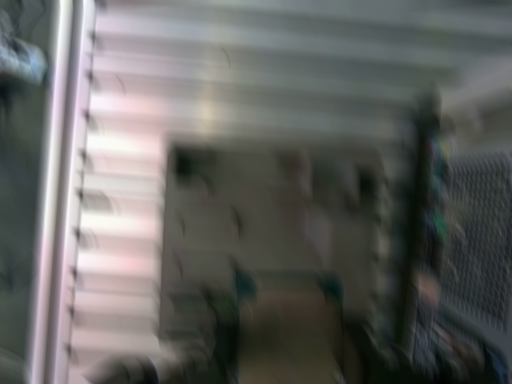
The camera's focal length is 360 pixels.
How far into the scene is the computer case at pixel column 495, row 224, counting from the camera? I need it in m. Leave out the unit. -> 0.25
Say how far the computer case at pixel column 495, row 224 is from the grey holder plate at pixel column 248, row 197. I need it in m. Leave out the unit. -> 0.21
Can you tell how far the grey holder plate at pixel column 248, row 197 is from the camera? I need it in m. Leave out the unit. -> 0.36
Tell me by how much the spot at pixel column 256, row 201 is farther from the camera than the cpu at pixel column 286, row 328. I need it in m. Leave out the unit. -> 0.21
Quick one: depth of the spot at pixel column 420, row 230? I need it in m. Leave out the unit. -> 0.35
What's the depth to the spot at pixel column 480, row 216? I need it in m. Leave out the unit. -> 0.26
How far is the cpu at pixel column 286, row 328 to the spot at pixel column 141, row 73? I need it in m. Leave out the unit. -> 0.31
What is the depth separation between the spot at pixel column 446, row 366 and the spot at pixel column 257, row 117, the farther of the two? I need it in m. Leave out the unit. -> 0.26
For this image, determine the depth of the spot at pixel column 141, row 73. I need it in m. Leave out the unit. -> 0.37
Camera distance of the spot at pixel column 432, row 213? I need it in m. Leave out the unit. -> 0.33
